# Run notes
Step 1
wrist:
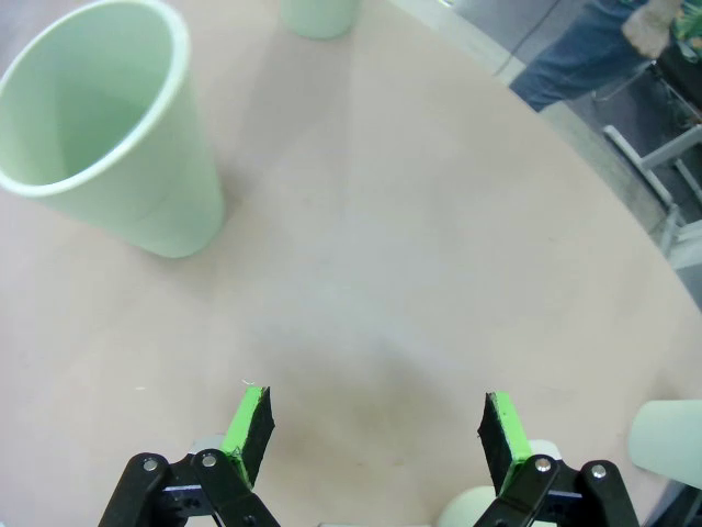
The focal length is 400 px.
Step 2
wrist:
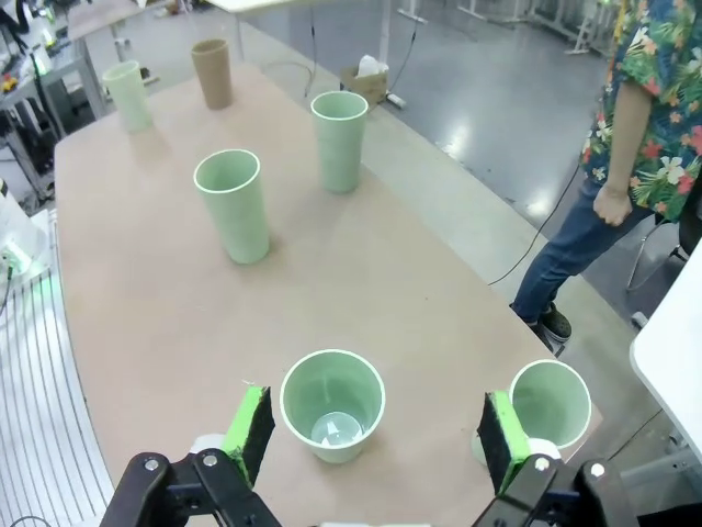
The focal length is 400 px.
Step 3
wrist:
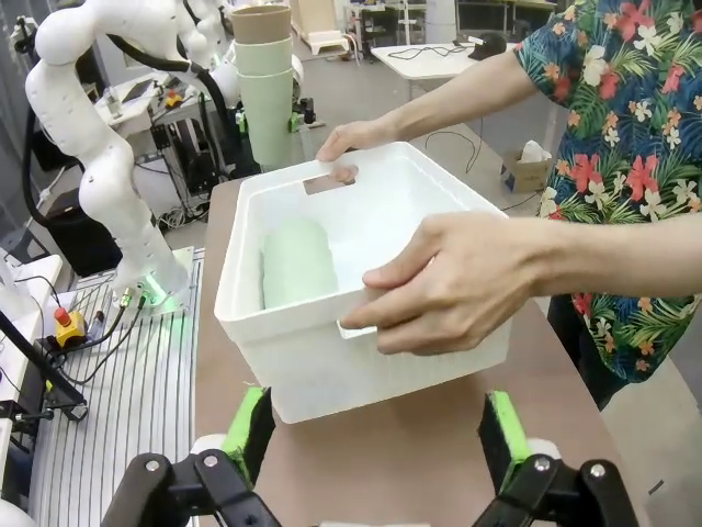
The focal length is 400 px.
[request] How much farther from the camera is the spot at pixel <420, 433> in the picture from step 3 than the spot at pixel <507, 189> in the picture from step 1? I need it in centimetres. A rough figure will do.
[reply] 22cm
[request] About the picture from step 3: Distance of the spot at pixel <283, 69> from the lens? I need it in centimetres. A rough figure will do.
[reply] 53cm
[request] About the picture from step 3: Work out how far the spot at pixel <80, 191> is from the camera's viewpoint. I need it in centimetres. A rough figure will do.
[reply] 65cm
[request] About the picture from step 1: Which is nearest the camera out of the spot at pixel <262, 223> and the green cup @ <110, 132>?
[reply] The green cup @ <110, 132>
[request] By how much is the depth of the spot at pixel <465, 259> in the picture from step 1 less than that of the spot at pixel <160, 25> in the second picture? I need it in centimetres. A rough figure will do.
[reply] 339cm
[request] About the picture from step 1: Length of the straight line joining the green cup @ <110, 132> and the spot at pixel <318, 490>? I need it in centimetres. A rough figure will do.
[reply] 26cm
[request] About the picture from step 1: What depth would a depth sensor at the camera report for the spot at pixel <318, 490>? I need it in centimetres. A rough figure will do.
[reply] 25cm
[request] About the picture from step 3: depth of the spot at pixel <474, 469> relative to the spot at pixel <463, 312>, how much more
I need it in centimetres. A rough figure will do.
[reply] 23cm
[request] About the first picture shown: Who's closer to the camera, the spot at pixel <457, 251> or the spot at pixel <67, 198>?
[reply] The spot at pixel <67, 198>
